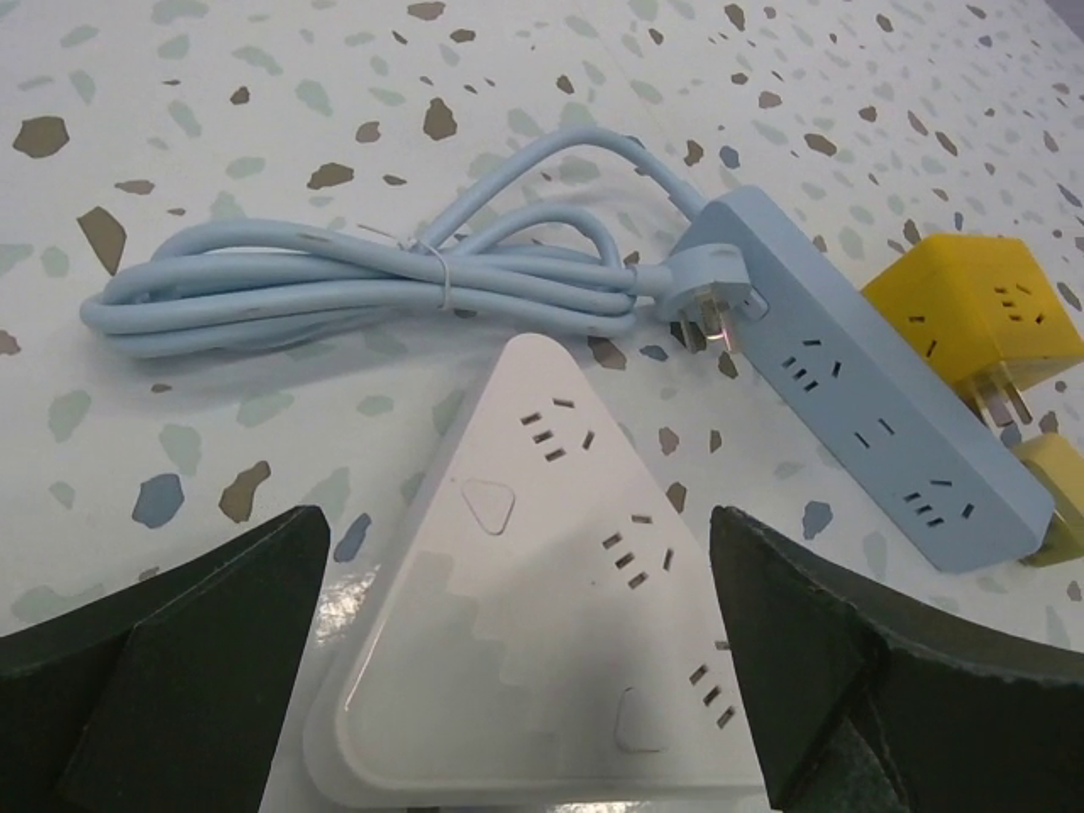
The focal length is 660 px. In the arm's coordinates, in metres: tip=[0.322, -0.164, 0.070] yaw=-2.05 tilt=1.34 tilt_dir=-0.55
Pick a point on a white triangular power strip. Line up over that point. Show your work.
White triangular power strip: at (536, 656)
Spot straight below the gripper: (496, 545)
Gap right in the image ~ 0.010 m
Gap up in the image ~ -0.026 m
Image right, in the arm's axes = (cos(yaw), sin(yaw)) = (cos(-2.05), sin(-2.05)) = (-0.461, -0.887)
Image up, in the arm's axes = (-sin(yaw), cos(yaw)) = (0.887, -0.461)
Move = gap right * image right + gap up * image up = 0.010 * (-0.461, -0.887) + (-0.026) * (0.887, -0.461) = (-0.028, 0.003) m
Goal = tip + move = (0.322, -0.164) + (-0.028, 0.003) = (0.294, -0.161) m
Length of the move = sqrt((-0.028)**2 + 0.003**2) = 0.028 m
Lined up to begin with (within 0.02 m)? 0.028 >= 0.02, so no
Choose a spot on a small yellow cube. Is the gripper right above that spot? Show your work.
Small yellow cube: at (969, 297)
Spot straight below the gripper: (496, 545)
Gap right in the image ~ 0.177 m
Gap up in the image ~ 0.107 m
Image right, in the arm's axes = (cos(yaw), sin(yaw)) = (cos(-2.05), sin(-2.05)) = (-0.461, -0.887)
Image up, in the arm's axes = (-sin(yaw), cos(yaw)) = (0.887, -0.461)
Move = gap right * image right + gap up * image up = 0.177 * (-0.461, -0.887) + 0.107 * (0.887, -0.461) = (0.013, -0.206) m
Goal = tip + move = (0.322, -0.164) + (0.013, -0.206) = (0.335, -0.370) m
Length of the move = sqrt(0.013**2 + (-0.206)**2) = 0.206 m
Lined up (within 0.02 m)? 0.206 >= 0.02, so no
